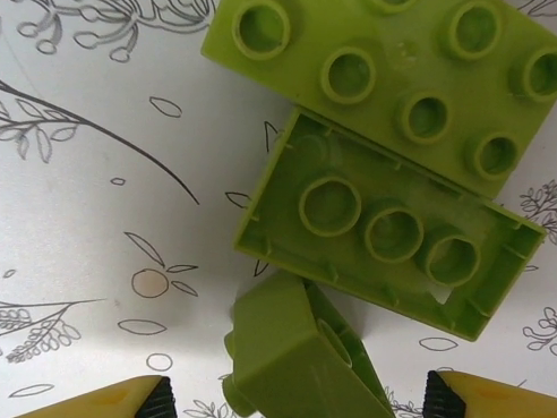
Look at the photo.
How far does the small green brick at (308,378) lie from the point of view of this shot? In m, please.
0.081

I want to know how far the green bricks at (393,56) is from the camera. In m, please.
0.078

Can you tell how far the spot at (437,192) is from the camera? In m, please.
0.092

Which is at less depth: the spot at (444,179) or the spot at (354,330)?
spot at (444,179)

